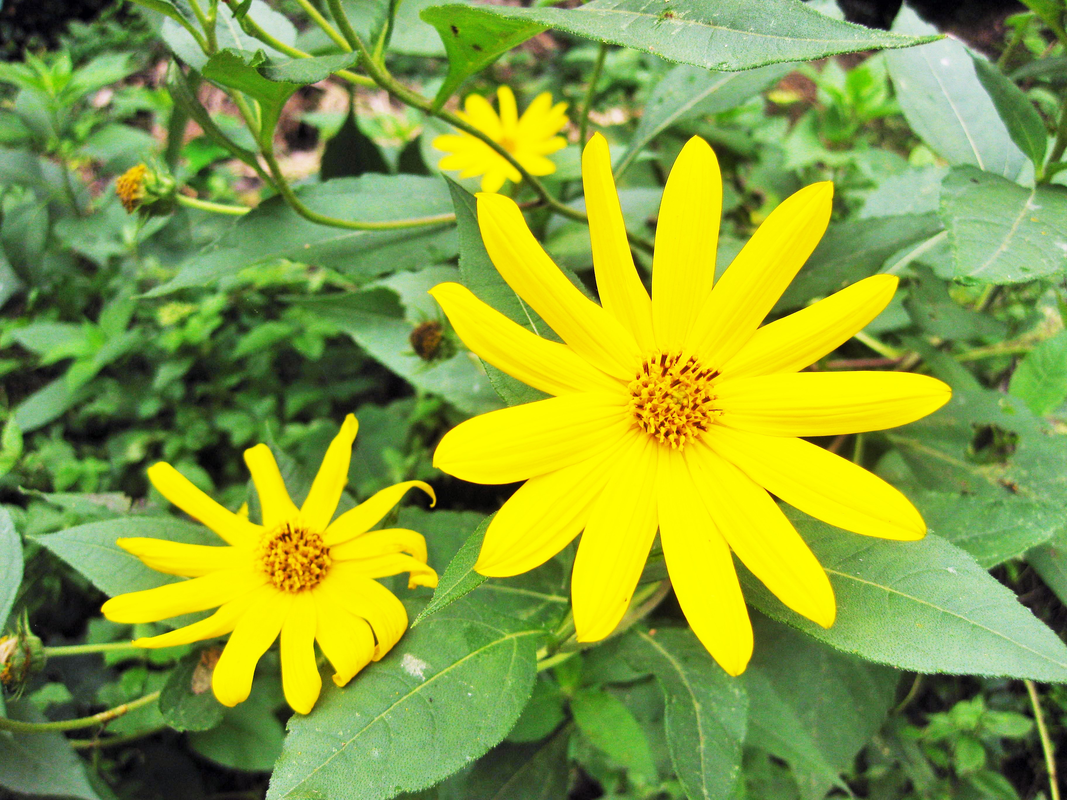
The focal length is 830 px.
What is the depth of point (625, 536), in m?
0.123
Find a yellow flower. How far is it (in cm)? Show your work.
Location: (676, 409)
Opposite edges: (500, 195), (825, 626)
Size in pixels = √((825 − 500)² + (626 − 195)²) = 540 px
Actual size ≈ 8.2 cm
Distance from the camera = focal length × actual size / size in pixels = 830 × 8.2 / 540 = 12.6 cm
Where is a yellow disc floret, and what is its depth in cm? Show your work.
Location: (672, 398)
Opposite edges: (660, 353), (684, 446)
Size in pixels = √((684 − 660)² + (446 − 353)²) = 96 px
Actual size ≈ 1.6 cm
Distance from the camera = focal length × actual size / size in pixels = 830 × 1.6 / 96 = 13.8 cm
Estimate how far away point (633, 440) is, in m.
0.135
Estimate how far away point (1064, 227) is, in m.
0.133
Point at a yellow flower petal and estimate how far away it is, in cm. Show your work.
Location: (828, 402)
Opposite edges: (717, 404), (950, 396)
Size in pixels = √((950 − 717)² + (404 − 396)²) = 233 px
Actual size ≈ 3.5 cm
Distance from the camera = focal length × actual size / size in pixels = 830 × 3.5 / 233 = 12.5 cm
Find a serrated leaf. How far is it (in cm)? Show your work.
Location: (697, 98)
Opposite edges: (616, 166), (793, 64)
Size in pixels = √((793 − 616)² + (166 − 64)²) = 204 px
Actual size ≈ 5.1 cm
Distance from the camera = focal length × actual size / size in pixels = 830 × 5.1 / 204 = 20.8 cm
